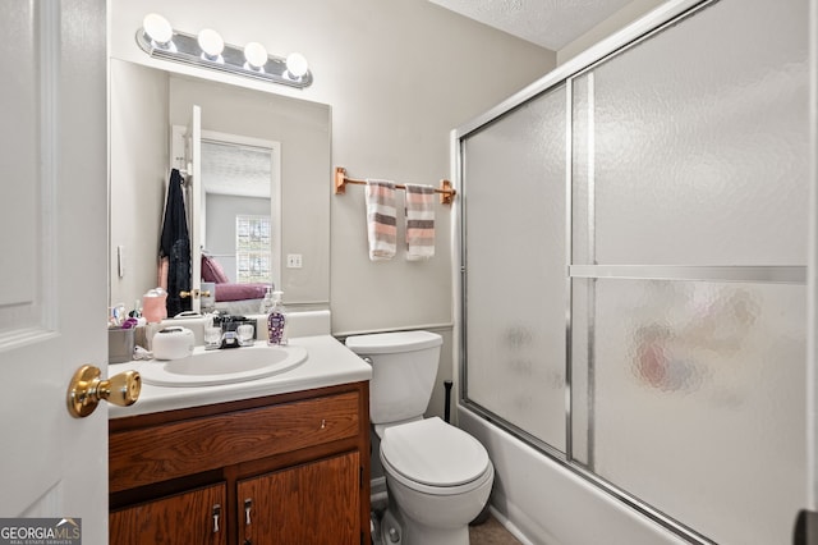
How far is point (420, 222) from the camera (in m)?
1.824
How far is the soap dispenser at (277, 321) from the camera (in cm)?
144.0
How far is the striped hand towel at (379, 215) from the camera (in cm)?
172.6
